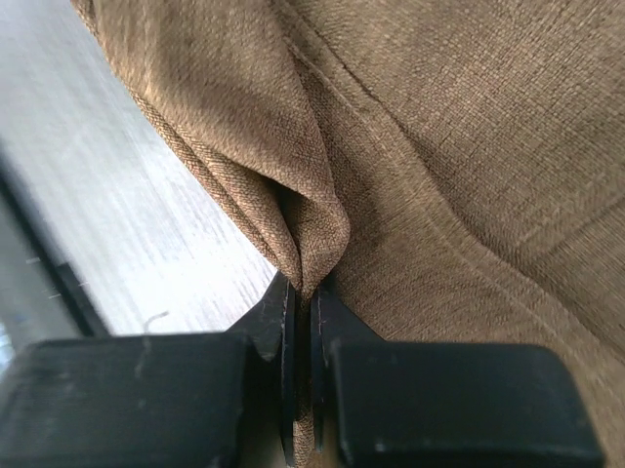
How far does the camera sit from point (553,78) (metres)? around 0.100 metres
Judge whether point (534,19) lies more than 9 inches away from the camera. no
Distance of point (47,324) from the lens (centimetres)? around 27.7 centimetres
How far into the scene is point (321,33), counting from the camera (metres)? around 0.118 metres
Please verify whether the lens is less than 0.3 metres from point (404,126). yes
